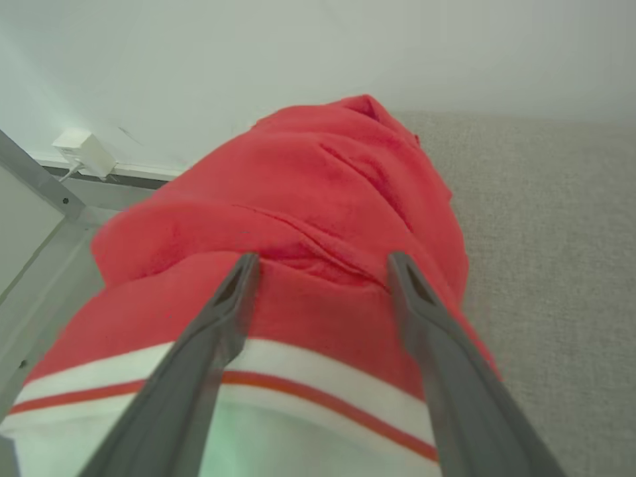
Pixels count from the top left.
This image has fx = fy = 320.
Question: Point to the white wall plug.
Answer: (x=85, y=152)

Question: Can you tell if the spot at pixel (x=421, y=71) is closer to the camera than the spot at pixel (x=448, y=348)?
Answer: no

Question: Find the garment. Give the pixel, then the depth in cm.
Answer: (x=306, y=199), 12 centimetres

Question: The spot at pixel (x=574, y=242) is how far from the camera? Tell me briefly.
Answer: Looking through the camera, the spot at pixel (x=574, y=242) is about 16 centimetres away.

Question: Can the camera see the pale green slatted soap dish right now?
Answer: no

